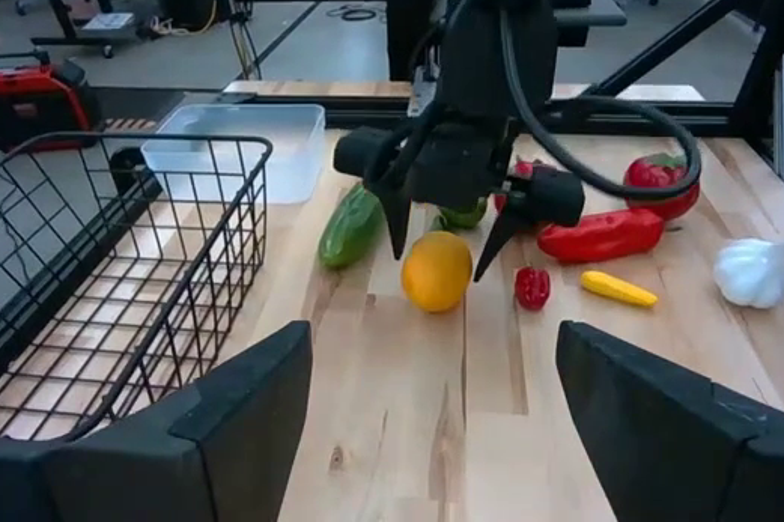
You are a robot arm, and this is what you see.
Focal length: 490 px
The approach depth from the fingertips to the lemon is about 266mm.
